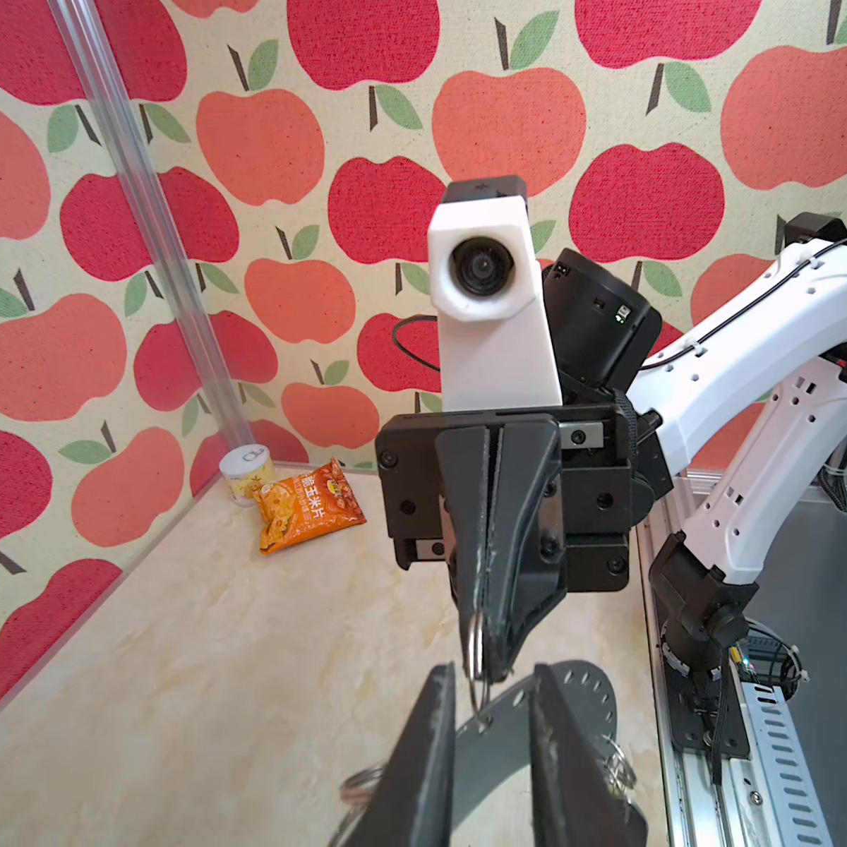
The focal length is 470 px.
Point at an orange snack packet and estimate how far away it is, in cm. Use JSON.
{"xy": [310, 507], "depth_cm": 70.7}
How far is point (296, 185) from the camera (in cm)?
66.7
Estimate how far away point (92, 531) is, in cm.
66.1
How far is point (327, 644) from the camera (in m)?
0.565
